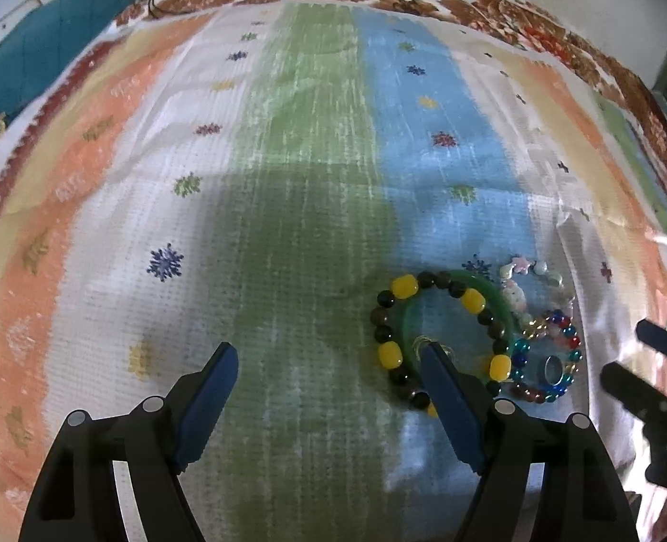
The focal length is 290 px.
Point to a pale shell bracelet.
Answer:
[522, 281]

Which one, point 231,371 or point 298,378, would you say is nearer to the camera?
point 231,371

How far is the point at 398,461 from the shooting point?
120 millimetres

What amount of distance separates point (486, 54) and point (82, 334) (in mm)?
552

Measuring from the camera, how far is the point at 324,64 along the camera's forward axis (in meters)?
0.237

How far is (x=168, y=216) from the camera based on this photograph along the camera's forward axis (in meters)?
0.160

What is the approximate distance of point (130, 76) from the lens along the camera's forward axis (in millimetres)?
225

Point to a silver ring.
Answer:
(553,369)

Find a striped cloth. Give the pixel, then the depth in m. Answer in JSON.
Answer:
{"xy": [305, 157], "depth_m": 0.189}

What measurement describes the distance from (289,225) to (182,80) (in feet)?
0.688

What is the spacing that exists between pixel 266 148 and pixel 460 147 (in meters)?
0.150

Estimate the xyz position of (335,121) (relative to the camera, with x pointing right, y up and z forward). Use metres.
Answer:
(0.002, 0.115, 0.206)

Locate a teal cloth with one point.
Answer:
[4, 95]

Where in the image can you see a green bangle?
(502, 303)

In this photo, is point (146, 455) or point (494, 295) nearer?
point (146, 455)

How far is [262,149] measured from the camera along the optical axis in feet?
0.619

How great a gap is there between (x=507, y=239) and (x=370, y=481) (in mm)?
170

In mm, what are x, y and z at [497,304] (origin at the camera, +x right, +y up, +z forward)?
(96, -19, 152)

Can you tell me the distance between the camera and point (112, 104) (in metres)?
0.204

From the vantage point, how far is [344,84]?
0.226m

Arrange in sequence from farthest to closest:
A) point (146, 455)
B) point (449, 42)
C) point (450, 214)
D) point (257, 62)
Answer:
point (449, 42)
point (257, 62)
point (450, 214)
point (146, 455)

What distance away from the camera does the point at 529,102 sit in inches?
10.32
